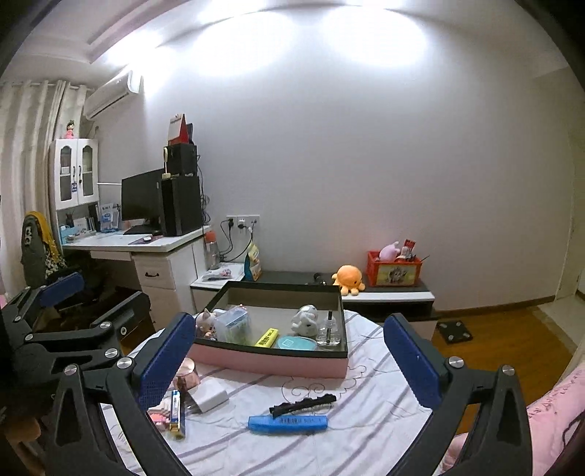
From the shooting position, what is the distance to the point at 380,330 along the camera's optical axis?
1.370ft

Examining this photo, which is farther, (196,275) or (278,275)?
(278,275)

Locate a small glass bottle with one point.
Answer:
[328, 330]

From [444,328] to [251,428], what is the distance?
1.660 meters

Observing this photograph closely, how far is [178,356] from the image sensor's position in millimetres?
84

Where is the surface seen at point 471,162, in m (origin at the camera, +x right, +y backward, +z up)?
(1.316, -1.121, 0.640)

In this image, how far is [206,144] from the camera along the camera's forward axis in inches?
54.70

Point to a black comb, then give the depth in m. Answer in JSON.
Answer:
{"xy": [302, 402], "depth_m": 0.259}

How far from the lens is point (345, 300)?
3.774ft

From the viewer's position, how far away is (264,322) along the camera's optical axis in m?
0.468

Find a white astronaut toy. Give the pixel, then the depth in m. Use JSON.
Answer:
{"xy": [306, 320], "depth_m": 0.402}

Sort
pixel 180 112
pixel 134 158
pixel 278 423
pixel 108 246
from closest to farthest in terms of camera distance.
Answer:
pixel 278 423
pixel 108 246
pixel 180 112
pixel 134 158

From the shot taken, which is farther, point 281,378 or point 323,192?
point 323,192

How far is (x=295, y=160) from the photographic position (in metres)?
1.340

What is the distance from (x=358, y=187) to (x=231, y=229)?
35.02 inches

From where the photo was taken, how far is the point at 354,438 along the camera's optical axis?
0.656 ft

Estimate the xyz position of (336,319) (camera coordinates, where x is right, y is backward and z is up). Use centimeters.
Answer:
(10.3, -46.0, -14.6)

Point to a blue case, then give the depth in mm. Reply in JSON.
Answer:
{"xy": [289, 425], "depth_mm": 221}

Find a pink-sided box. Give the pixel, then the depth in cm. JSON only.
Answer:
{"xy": [271, 361], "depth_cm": 31.7}

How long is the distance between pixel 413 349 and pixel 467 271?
6.079 ft

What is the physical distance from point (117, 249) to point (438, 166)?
2.148 metres

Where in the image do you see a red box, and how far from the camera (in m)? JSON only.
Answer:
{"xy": [393, 269], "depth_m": 1.224}

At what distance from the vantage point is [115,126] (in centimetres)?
145.2
